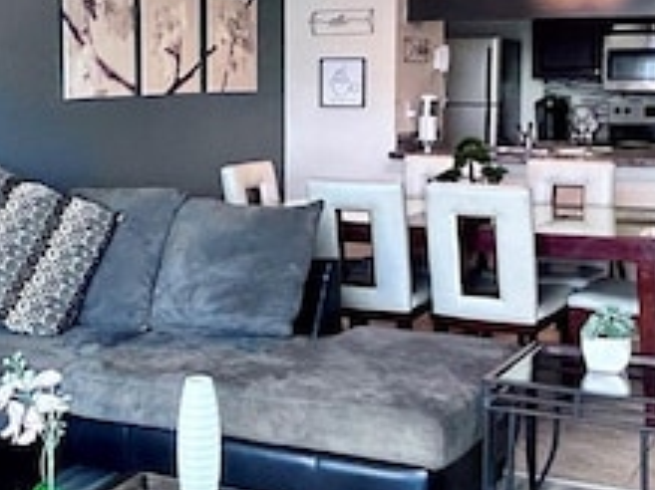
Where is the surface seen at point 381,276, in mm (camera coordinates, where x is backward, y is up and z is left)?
(-4699, -124, -214)

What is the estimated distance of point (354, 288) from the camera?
4.80m

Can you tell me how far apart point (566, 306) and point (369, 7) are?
8.91 ft

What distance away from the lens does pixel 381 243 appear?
4632 millimetres

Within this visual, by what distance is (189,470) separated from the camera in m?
2.44

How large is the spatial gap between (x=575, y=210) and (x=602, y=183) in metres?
0.32

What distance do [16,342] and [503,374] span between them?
169cm

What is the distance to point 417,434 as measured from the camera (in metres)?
3.13

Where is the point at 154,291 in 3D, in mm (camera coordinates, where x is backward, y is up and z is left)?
(-4201, -169, 641)

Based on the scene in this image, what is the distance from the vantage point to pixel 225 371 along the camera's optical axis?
3511 millimetres

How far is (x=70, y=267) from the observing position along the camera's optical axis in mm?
4161

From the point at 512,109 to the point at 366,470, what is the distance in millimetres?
5658

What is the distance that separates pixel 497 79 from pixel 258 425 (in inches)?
199

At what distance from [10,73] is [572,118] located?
189 inches

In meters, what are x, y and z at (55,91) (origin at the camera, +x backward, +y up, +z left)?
(-5.08, 0.70, 1.23)

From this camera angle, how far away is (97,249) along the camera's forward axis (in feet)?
13.9

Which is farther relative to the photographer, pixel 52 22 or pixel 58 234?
pixel 52 22

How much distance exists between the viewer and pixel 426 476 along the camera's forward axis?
3.14m

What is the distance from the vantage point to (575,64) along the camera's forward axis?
8.20 meters
